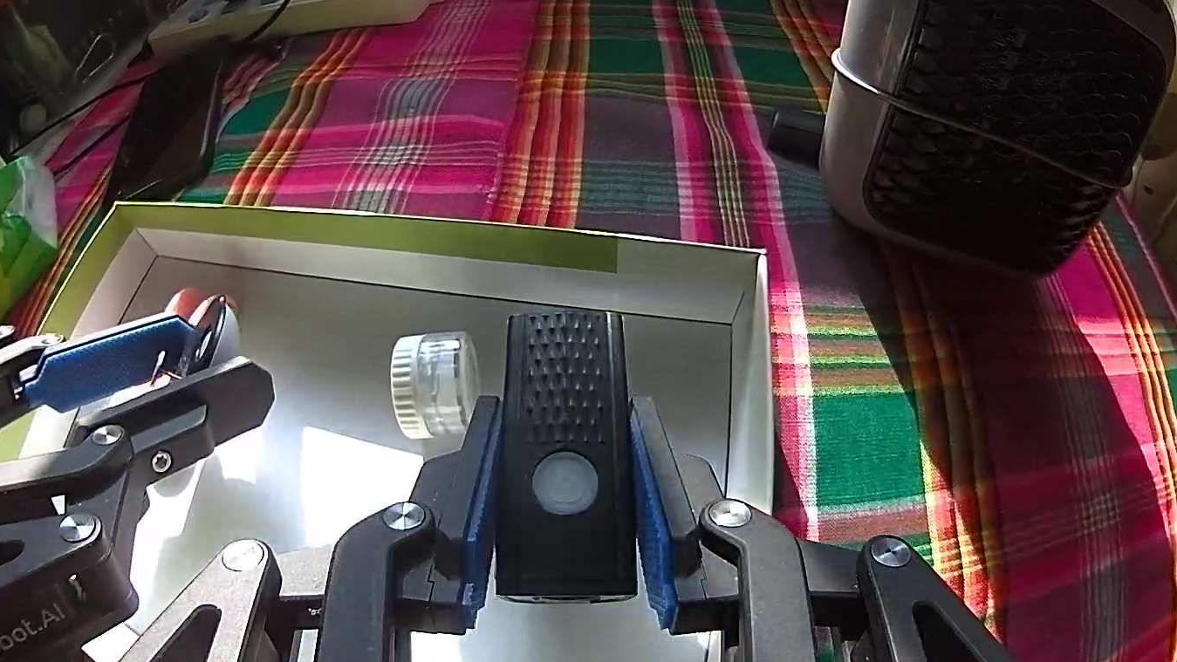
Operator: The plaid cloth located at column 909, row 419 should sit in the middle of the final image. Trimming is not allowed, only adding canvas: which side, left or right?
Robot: right
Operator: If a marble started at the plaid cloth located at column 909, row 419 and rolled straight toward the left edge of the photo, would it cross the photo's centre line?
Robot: yes
